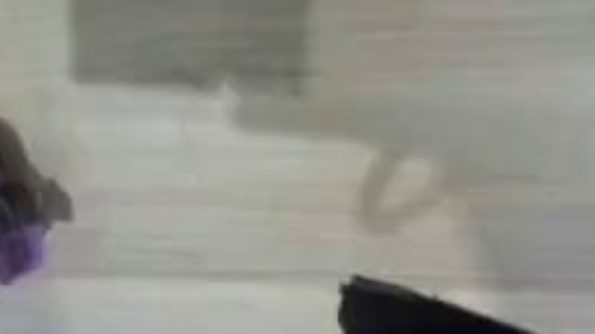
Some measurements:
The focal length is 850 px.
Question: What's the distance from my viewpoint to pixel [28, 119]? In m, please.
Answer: The depth is 0.319 m.

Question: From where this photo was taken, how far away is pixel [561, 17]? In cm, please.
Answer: 29.7 cm or so.

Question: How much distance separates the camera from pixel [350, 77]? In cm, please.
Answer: Depth: 30.8 cm.

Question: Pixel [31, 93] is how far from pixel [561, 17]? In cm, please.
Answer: The distance is about 18.5 cm.

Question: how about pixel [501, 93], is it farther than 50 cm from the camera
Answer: no

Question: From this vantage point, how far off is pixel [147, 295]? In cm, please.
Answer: About 35.5 cm from the camera.

